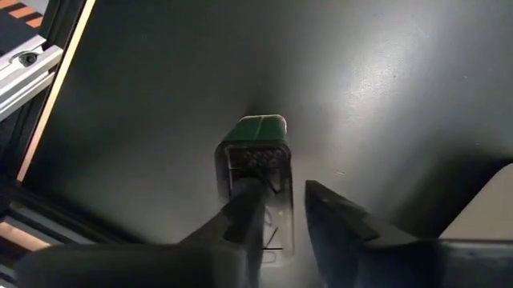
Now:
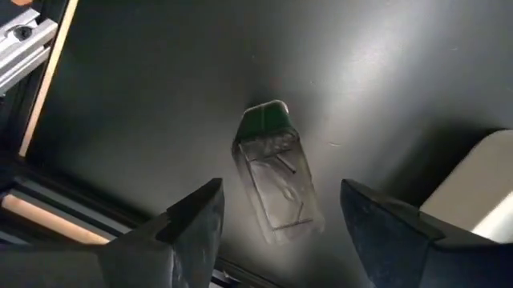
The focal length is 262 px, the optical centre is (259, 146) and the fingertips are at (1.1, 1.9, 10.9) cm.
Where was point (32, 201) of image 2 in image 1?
[24, 228]
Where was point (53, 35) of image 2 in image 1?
[58, 61]
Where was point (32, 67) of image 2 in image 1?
[35, 92]
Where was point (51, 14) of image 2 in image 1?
[58, 40]
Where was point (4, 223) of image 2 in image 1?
[2, 253]
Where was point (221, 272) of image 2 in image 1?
out of view
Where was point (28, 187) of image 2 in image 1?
[22, 214]
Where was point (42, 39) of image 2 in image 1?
[47, 65]
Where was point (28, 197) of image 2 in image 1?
[21, 224]
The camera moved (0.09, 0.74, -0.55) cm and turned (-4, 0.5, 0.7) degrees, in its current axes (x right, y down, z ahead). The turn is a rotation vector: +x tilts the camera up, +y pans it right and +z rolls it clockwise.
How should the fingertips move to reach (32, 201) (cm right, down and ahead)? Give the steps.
Match in image 1: (24, 228)
Lens distortion: small, but the parallax is too slight for a reliable depth
Estimated depth: about 21.3 cm
Right of the camera: about -18.7 cm
Down from the camera: about 4.5 cm
Offset = (right, down, depth) - fingertips = (-18.7, 4.5, 21.3) - (1.1, 1.9, 10.9) = (-19.8, 2.6, 10.4) cm
Between the fingers? no
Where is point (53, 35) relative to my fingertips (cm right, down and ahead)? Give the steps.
Match in image 1: (58, 61)
Lens distortion: small
Without the rotation = (58, 61) rotated by (4, -0.5, -0.7) degrees = (48, 42)
Parallax in y = 42 - 35 = 7 px, too small to triangulate
Estimated depth: about 17.7 cm
Right of the camera: about -14.1 cm
Down from the camera: about -7.6 cm
Offset = (right, down, depth) - fingertips = (-14.1, -7.6, 17.7) - (1.1, 1.9, 10.9) = (-15.2, -9.5, 6.8) cm
Between the fingers? no
